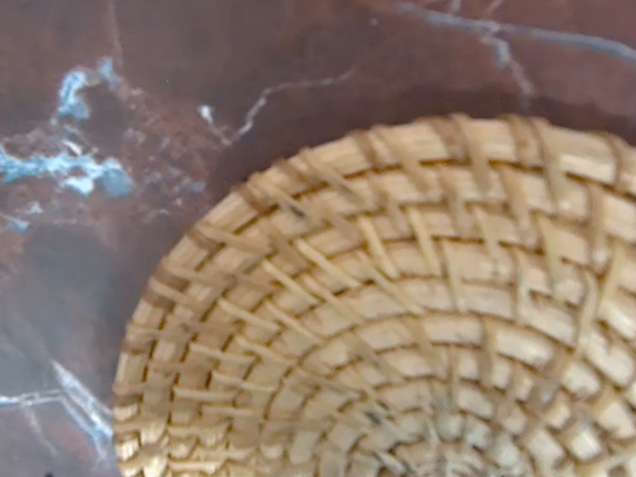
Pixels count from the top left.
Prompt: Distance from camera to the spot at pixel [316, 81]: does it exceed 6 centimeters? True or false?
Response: true

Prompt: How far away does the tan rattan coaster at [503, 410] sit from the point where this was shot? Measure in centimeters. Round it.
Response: Looks like 9 centimeters.

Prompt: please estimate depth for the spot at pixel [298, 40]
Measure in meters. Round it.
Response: Looks like 0.08 meters.

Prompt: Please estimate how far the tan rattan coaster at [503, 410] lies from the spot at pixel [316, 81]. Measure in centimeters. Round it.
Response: Best guess: 5 centimeters.

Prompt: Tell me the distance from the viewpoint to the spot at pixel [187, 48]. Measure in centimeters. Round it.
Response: It's about 8 centimeters away.

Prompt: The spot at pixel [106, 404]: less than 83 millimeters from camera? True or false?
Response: false

